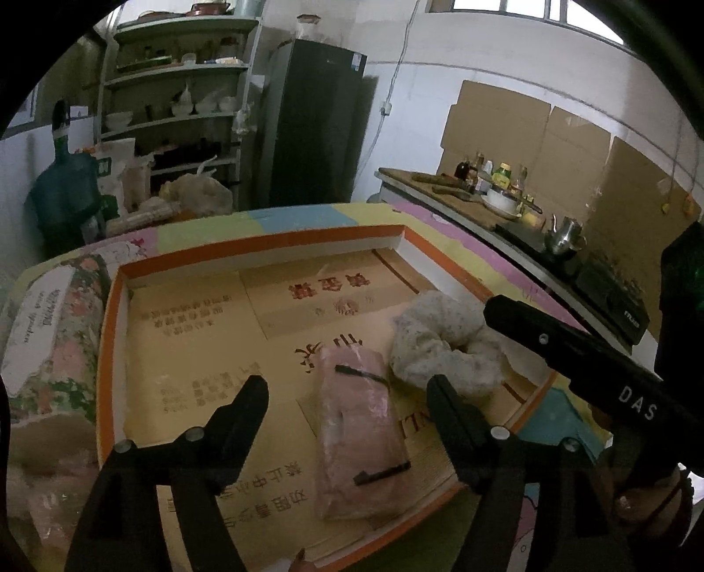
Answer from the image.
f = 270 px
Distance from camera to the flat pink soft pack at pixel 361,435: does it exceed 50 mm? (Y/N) Y
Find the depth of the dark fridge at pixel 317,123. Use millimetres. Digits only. 1477
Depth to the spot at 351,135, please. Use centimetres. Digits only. 169.9
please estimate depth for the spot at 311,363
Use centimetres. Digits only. 16.7
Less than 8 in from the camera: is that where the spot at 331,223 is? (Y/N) N
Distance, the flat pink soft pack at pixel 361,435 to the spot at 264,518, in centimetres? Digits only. 6.3
